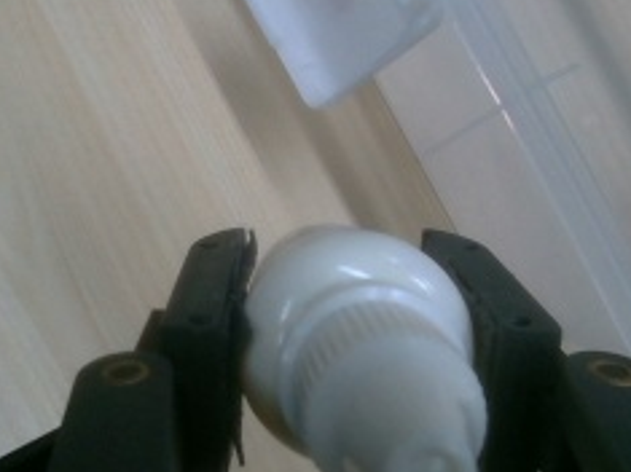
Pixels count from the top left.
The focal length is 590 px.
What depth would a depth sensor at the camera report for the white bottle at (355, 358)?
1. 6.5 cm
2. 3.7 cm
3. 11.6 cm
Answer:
1
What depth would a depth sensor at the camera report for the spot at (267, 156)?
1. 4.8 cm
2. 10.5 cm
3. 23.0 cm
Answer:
3
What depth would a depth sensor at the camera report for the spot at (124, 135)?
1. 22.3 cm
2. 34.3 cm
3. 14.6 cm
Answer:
1
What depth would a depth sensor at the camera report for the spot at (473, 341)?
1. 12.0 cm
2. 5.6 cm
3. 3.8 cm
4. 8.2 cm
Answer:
4
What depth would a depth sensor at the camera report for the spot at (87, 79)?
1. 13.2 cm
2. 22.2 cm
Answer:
2
